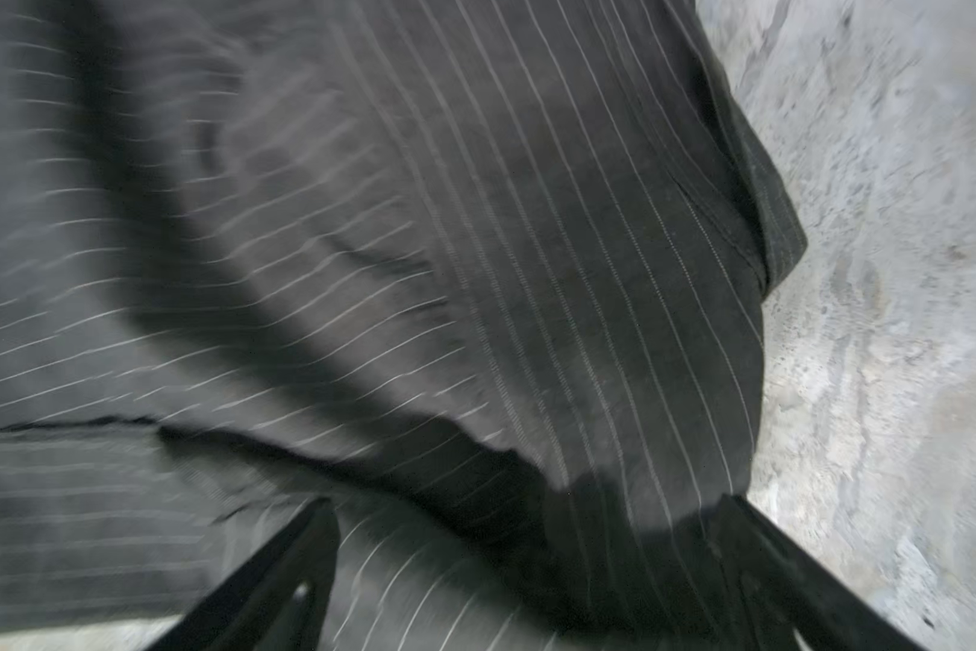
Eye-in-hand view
Q: Self-check: in my camera frame, up or down to aim at the cloth at (366, 231)? Tell me briefly.
A: Shift up, then it points at the cloth at (366, 231).
Q: So is the cloth at (366, 231) left of the fingers, or right of them? Tell me briefly.
A: I'd say left.
Q: Still short of the cloth at (366, 231) after the jaws advance 22 centimetres straight ahead?
A: No.
